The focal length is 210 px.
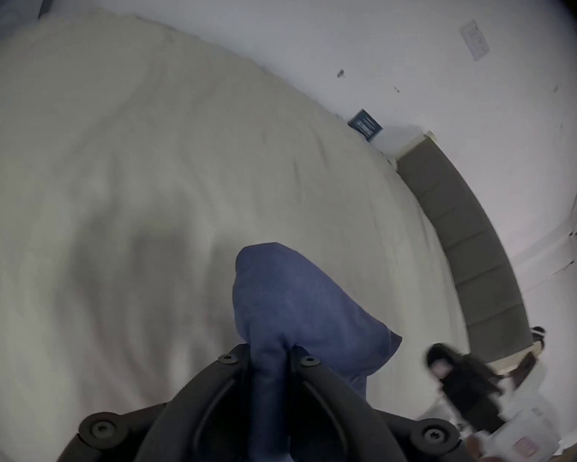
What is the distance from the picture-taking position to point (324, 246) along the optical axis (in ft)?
1.017

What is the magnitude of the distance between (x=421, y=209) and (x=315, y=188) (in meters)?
0.763

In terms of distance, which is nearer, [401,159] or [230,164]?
[230,164]

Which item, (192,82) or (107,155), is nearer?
(107,155)

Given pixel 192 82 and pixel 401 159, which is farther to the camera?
pixel 401 159

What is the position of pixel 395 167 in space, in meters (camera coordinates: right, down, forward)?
(0.613, -0.372, 1.108)

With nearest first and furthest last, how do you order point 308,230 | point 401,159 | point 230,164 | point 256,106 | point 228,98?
1. point 230,164
2. point 308,230
3. point 228,98
4. point 256,106
5. point 401,159

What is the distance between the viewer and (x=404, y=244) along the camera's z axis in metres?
0.549

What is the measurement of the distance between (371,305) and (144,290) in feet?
1.045

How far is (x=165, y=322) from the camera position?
13.6cm

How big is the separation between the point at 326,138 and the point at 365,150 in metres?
0.361

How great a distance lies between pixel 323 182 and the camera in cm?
40.5

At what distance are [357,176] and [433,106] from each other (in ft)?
3.098

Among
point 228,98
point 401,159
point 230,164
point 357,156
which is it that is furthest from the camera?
point 401,159

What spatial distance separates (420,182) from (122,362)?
4.018 ft

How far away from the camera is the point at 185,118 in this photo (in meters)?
0.251

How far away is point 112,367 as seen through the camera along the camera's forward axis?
0.092 m

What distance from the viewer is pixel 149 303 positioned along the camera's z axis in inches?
5.32

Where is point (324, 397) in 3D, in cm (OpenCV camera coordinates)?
(1.4, 5.7, 5.9)

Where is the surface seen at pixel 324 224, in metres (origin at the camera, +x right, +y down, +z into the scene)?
(0.058, -0.010, 0.338)

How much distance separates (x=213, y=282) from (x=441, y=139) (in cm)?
154.5

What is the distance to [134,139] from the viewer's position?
0.187 m

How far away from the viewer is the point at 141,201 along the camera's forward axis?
0.167 meters
